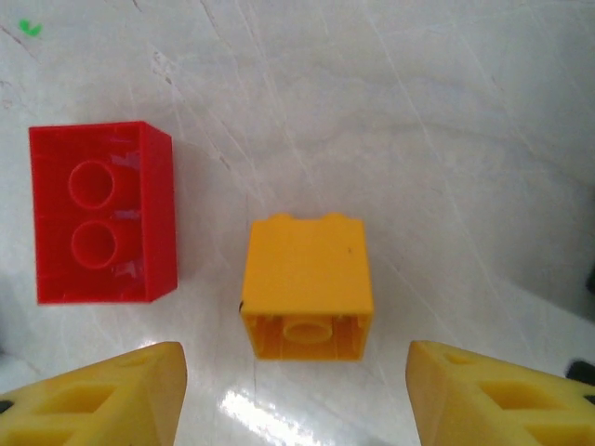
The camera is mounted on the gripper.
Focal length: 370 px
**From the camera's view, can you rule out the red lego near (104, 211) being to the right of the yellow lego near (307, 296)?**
yes

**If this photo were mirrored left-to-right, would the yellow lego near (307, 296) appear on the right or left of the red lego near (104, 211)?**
left

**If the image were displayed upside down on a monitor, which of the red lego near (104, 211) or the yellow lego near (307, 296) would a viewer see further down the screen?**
the red lego

